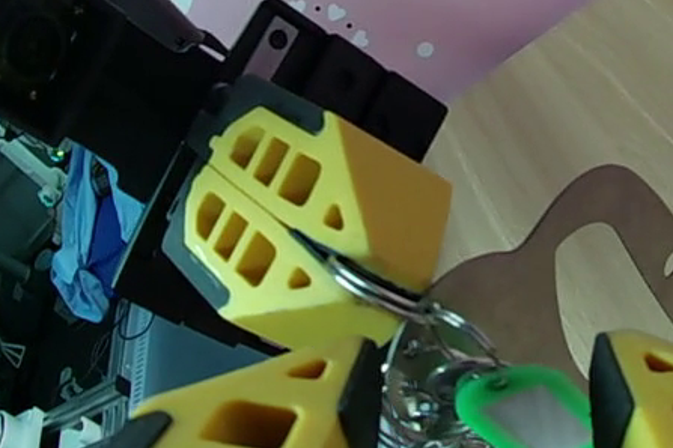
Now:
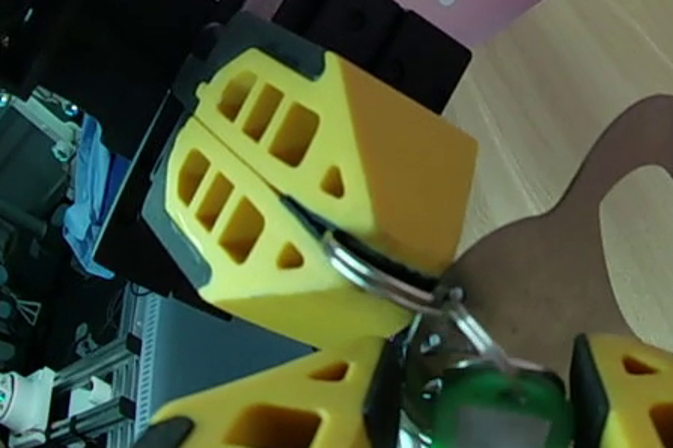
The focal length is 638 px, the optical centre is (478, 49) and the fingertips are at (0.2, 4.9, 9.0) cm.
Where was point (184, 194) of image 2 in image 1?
[202, 230]
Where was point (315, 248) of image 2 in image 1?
[320, 270]
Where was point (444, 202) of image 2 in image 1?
[426, 232]
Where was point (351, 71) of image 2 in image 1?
[347, 127]
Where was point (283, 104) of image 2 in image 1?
[289, 154]
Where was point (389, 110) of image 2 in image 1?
[379, 159]
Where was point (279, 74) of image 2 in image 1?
[284, 129]
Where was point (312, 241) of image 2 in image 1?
[318, 265]
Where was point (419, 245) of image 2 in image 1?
[405, 267]
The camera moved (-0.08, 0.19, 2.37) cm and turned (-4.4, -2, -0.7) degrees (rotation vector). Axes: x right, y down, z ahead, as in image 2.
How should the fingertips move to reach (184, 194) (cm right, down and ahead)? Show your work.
Match in image 1: (202, 230)
Lens distortion: small
Corrected for the turn = (202, 230) rotated by (4.4, 2, 0.7) degrees = (231, 173)
Disparity in x = 231 - 184 = 47 px
Pixels from centre = 231 - 478 = -247 px
Depth = (focal length * move right - pixels from centre * move ahead) / disparity = (638 * (-0.08) - (-247) * 2.37) / 47 = (-51.04 - (-585.39)) / 47 = 534.35 / 47 = 11.4 cm
Right of the camera: about -5.9 cm
Down from the camera: about 2.9 cm
Offset = (right, down, depth) - fingertips = (-5.9, 2.9, 11.4) - (0.2, 4.9, 9.0) = (-6.1, -2.0, 2.4) cm
Between the fingers? no
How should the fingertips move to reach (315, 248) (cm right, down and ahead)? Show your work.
Match in image 1: (320, 270)
Lens distortion: too large to triangulate
Depth by eye: about 9.0 cm
Right of the camera: about -2.5 cm
Down from the camera: about 3.0 cm
Offset = (right, down, depth) - fingertips = (-2.5, 3.0, 9.0) - (0.2, 4.9, 9.0) = (-2.7, -1.9, 0.0) cm
Between the fingers? maybe
